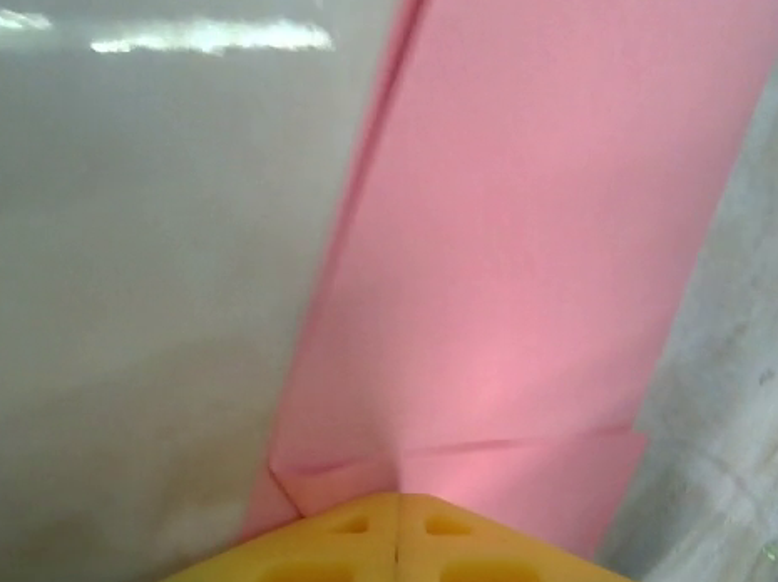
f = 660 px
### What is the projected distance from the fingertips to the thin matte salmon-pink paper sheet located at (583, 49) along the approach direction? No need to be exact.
Around 1 in to go.

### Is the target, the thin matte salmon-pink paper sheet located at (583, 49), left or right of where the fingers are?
Going by the photo, right.

